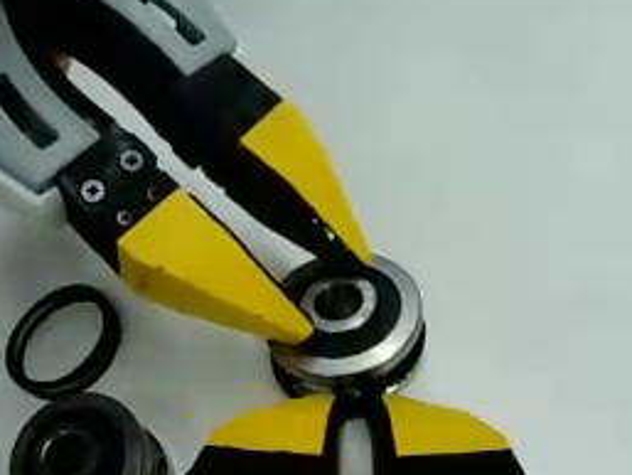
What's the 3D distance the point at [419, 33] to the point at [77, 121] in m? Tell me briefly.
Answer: ~0.243 metres
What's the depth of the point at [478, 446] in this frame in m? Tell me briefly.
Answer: It's about 0.084 metres away.
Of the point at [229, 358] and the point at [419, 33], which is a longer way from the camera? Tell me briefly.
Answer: My answer is the point at [419, 33].
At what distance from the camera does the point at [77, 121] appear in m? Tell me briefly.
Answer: Roughly 0.112 metres from the viewpoint.
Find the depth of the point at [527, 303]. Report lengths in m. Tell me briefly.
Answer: Its depth is about 0.144 metres.
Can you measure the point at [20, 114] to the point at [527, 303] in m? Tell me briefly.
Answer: My estimate is 0.146 metres.
